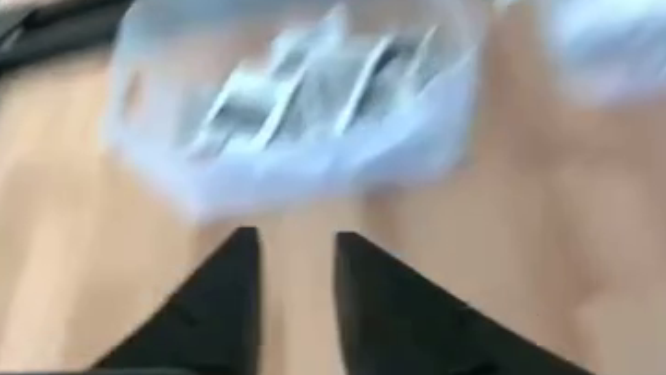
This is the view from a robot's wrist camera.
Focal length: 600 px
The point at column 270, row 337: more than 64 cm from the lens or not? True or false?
false
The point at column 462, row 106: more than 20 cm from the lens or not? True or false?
true
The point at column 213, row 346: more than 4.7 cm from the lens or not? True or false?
true
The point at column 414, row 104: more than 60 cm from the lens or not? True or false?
false
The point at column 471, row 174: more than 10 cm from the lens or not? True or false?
true
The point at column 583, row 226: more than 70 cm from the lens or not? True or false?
false
